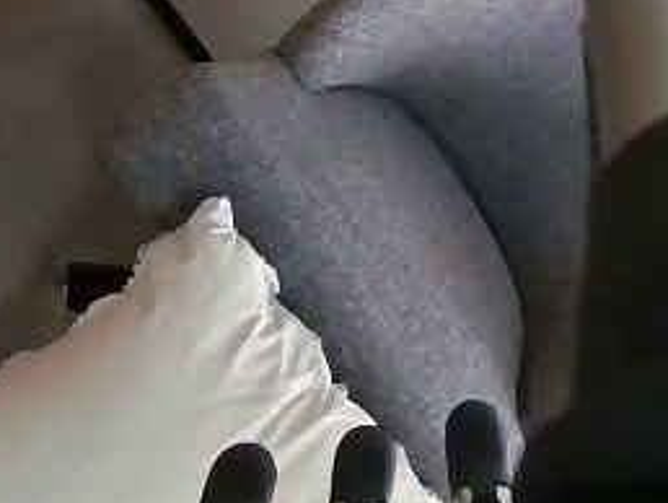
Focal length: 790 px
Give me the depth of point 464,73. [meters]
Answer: 1.150 m
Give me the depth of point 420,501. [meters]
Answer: 0.761 m
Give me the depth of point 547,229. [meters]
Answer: 1.199 m
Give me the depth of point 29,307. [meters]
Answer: 0.944 m
